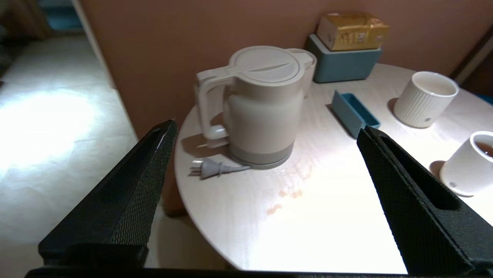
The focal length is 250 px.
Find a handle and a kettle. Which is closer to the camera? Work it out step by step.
Handle: at (214, 132), depth: about 44.7 cm
Kettle: at (266, 76), depth: about 38.0 cm
Comparison: 38.0 < 44.7
Closer: kettle
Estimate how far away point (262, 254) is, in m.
0.379
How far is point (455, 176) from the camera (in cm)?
46.3
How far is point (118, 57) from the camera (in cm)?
62.6
